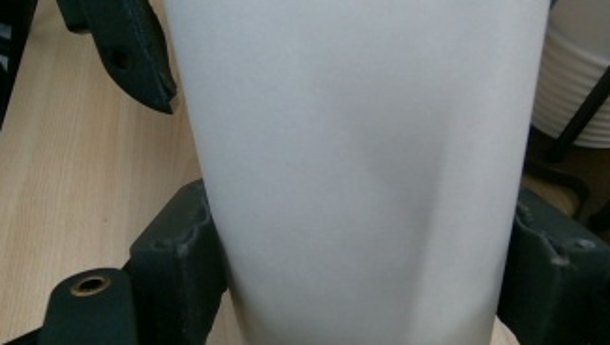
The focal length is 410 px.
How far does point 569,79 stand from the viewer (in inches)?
6.81

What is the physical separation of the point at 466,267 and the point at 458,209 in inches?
0.48

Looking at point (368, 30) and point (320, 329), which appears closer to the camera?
point (368, 30)

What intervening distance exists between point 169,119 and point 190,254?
0.202m

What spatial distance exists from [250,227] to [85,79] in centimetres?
27.1

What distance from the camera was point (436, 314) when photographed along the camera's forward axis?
67mm

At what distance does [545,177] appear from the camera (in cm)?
19.8

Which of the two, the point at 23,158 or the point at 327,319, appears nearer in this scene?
the point at 327,319

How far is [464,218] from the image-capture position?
60 mm

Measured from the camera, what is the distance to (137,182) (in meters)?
0.232

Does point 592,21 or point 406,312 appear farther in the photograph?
point 592,21

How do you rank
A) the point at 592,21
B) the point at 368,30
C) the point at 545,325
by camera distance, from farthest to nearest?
the point at 592,21 > the point at 545,325 > the point at 368,30

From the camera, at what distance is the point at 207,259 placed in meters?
0.076

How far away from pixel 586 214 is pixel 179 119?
0.223 m

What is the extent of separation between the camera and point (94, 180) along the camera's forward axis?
23.6cm

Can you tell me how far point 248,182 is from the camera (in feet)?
0.204

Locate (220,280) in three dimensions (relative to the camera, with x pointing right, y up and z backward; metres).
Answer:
(-0.017, -0.022, -0.081)

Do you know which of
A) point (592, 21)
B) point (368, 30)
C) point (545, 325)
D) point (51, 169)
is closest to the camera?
point (368, 30)

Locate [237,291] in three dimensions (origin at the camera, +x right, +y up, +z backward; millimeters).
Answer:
(-13, -23, -80)

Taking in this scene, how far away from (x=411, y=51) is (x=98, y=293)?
5.8cm

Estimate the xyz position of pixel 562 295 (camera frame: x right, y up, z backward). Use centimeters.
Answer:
(4.2, -2.0, -6.5)

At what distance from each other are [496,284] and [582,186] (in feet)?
0.492

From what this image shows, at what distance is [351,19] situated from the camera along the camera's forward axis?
4.7cm
